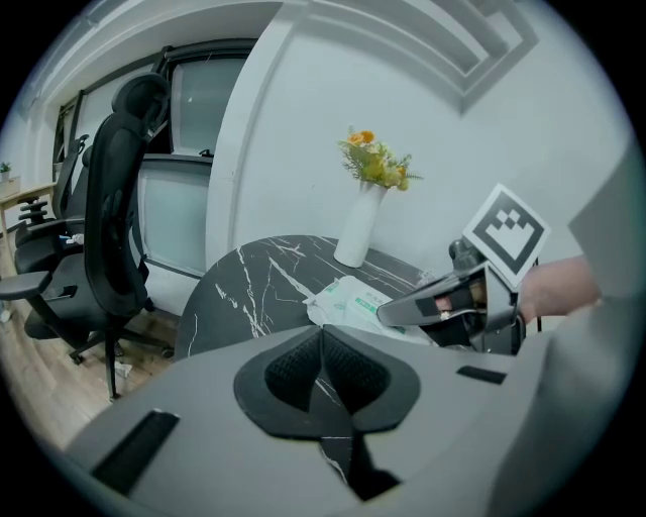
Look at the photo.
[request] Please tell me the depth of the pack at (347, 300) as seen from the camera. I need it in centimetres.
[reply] 20.5
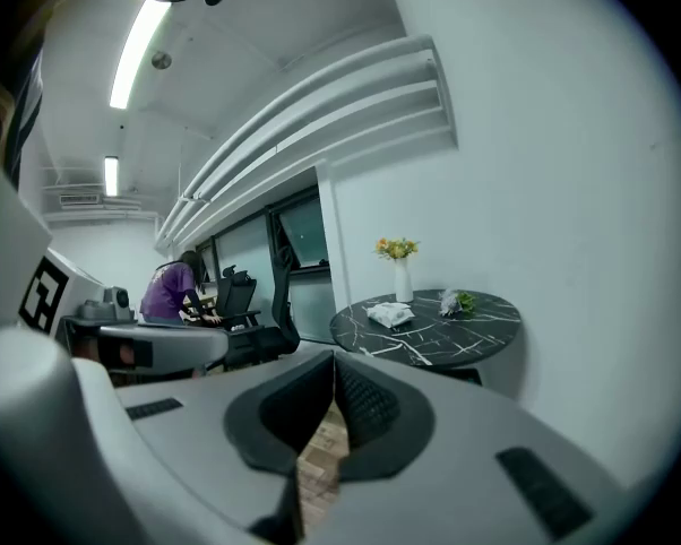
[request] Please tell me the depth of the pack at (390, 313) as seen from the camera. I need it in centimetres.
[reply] 61.8
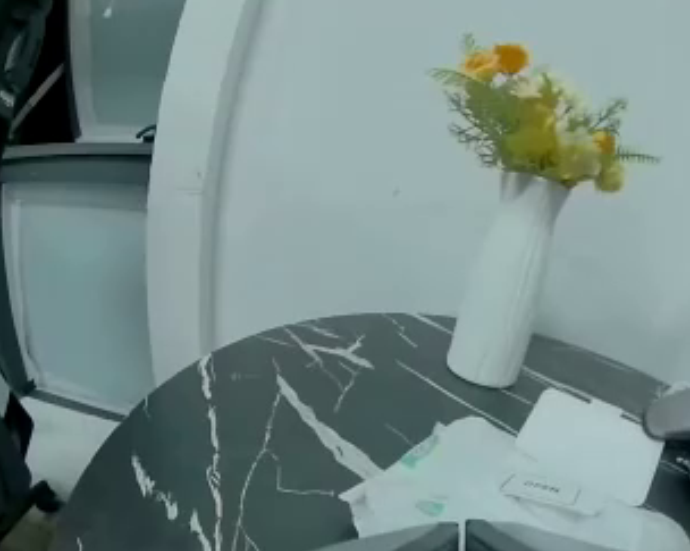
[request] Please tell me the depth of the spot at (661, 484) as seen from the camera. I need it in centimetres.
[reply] 18.1
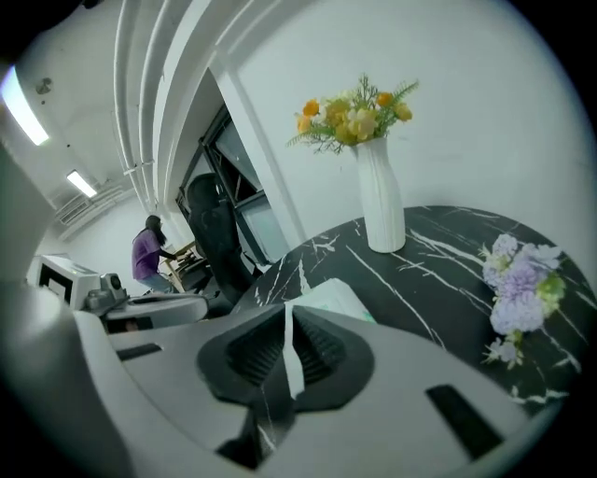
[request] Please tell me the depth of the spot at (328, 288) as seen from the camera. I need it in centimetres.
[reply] 21.9
